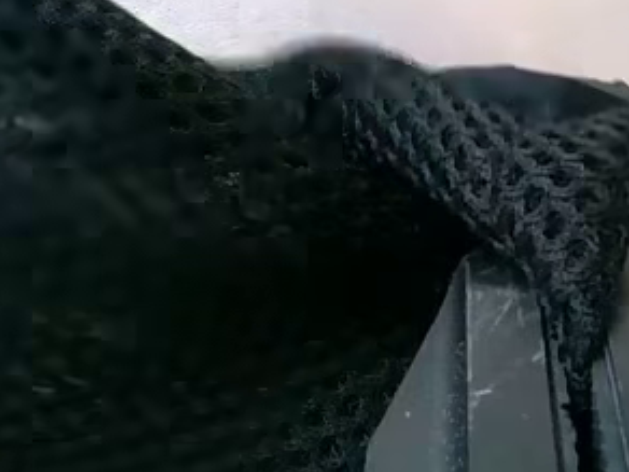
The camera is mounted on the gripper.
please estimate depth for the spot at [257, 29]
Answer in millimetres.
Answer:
178 mm
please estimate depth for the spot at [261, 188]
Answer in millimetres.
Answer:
93 mm
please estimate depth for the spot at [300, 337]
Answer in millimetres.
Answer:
98 mm
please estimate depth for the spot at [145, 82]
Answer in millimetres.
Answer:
91 mm
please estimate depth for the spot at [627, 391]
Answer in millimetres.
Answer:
61 mm
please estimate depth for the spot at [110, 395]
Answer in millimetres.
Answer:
97 mm
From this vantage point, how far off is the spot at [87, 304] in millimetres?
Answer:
93 mm
